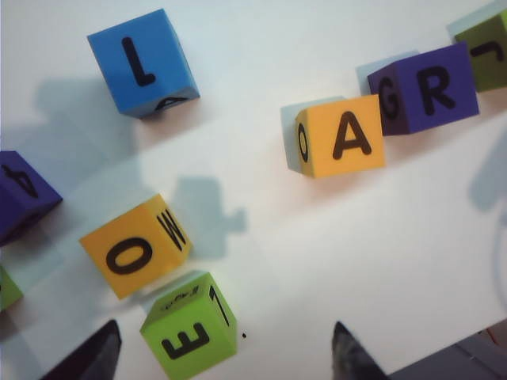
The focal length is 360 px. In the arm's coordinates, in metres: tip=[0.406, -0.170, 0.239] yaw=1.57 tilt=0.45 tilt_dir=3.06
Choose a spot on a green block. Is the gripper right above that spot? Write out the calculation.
Green block: pixel (188, 326)
Where the gripper would land: (239, 223)
Offset right in the picture ~ -0.033 m
Offset up in the picture ~ -0.066 m
Picture right, in the arm's axes = (cos(yaw), sin(yaw)) = (cos(1.57), sin(1.57)) = (0.001, 1.000)
Picture up, in the arm's axes = (-sin(yaw), cos(yaw)) = (-1.000, 0.001)
Move = offset right * picture right + offset up * picture up = -0.033 * (0.001, 1.000) + (-0.066) * (-1.000, 0.001) = (0.066, -0.033) m
Goal = tip + move = (0.406, -0.170) + (0.066, -0.033) = (0.472, -0.203) m
Distance to move = sqrt(0.066**2 + (-0.033)**2) = 0.074 m
Lined up (within 0.02 m)? 0.074 >= 0.02, so no
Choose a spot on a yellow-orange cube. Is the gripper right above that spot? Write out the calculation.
Yellow-orange cube: pixel (143, 243)
Where the gripper would land: (239, 223)
Offset right in the picture ~ -0.063 m
Offset up in the picture ~ -0.006 m
Picture right, in the arm's axes = (cos(yaw), sin(yaw)) = (cos(1.57), sin(1.57)) = (0.001, 1.000)
Picture up, in the arm's axes = (-sin(yaw), cos(yaw)) = (-1.000, 0.001)
Move = offset right * picture right + offset up * picture up = -0.063 * (0.001, 1.000) + (-0.006) * (-1.000, 0.001) = (0.006, -0.063) m
Goal = tip + move = (0.406, -0.170) + (0.006, -0.063) = (0.412, -0.233) m
Distance to move = sqrt(0.006**2 + (-0.063)**2) = 0.063 m
Lined up (within 0.02 m)? 0.063 >= 0.02, so no
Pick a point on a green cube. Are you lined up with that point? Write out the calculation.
Green cube: pixel (11, 293)
Where the gripper would land: (239, 223)
Offset right in the picture ~ -0.176 m
Offset up in the picture ~ -0.056 m
Picture right, in the arm's axes = (cos(yaw), sin(yaw)) = (cos(1.57), sin(1.57)) = (0.001, 1.000)
Picture up, in the arm's axes = (-sin(yaw), cos(yaw)) = (-1.000, 0.001)
Move = offset right * picture right + offset up * picture up = -0.176 * (0.001, 1.000) + (-0.056) * (-1.000, 0.001) = (0.056, -0.176) m
Goal = tip + move = (0.406, -0.170) + (0.056, -0.176) = (0.462, -0.346) m
Distance to move = sqrt(0.056**2 + (-0.176)**2) = 0.185 m
Lined up (within 0.02 m)? 0.185 >= 0.02, so no
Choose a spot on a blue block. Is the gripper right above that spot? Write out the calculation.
Blue block: pixel (139, 55)
Where the gripper would land: (239, 223)
Offset right in the picture ~ -0.062 m
Offset up in the picture ~ 0.114 m
Picture right, in the arm's axes = (cos(yaw), sin(yaw)) = (cos(1.57), sin(1.57)) = (0.001, 1.000)
Picture up, in the arm's axes = (-sin(yaw), cos(yaw)) = (-1.000, 0.001)
Move = offset right * picture right + offset up * picture up = -0.062 * (0.001, 1.000) + 0.114 * (-1.000, 0.001) = (-0.114, -0.062) m
Goal = tip + move = (0.406, -0.170) + (-0.114, -0.062) = (0.292, -0.232) m
Distance to move = sqrt((-0.114)**2 + (-0.062)**2) = 0.130 m
Lined up (within 0.02 m)? 0.130 >= 0.02, so no
